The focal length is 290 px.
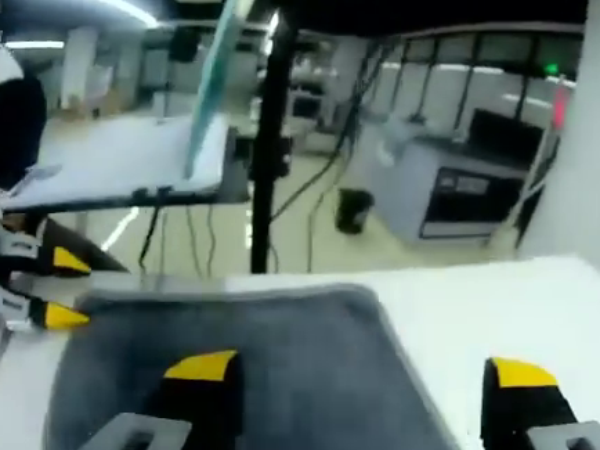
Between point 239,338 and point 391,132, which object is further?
point 391,132

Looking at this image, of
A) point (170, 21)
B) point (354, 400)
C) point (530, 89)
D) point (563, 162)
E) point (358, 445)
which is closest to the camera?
point (358, 445)

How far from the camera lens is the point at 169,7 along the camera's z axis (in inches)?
125.14

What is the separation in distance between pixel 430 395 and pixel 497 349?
120 millimetres

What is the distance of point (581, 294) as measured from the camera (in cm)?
36.5

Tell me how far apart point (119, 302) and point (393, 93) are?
5539mm

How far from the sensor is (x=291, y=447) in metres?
0.17

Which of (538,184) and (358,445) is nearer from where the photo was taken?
(358,445)

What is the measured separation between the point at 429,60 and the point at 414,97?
712 millimetres

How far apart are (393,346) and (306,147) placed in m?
4.09

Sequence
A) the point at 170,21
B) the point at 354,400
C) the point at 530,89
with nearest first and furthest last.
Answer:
1. the point at 354,400
2. the point at 530,89
3. the point at 170,21

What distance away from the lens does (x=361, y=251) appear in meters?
2.16

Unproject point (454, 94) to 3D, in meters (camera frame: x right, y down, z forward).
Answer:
(2.097, -1.870, 3.421)

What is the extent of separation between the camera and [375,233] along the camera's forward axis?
7.889 ft

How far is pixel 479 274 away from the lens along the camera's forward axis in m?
0.41

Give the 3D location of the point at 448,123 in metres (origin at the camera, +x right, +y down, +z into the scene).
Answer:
(2.040, -1.449, 3.564)

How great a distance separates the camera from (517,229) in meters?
2.21

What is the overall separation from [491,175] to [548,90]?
61.01 inches

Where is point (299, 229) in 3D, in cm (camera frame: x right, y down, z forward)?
(-0.5, 3.4, 236.6)

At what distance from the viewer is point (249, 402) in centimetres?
20.2

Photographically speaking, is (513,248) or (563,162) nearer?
(563,162)

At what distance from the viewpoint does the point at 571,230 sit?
1.64 m

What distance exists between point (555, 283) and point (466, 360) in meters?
0.34
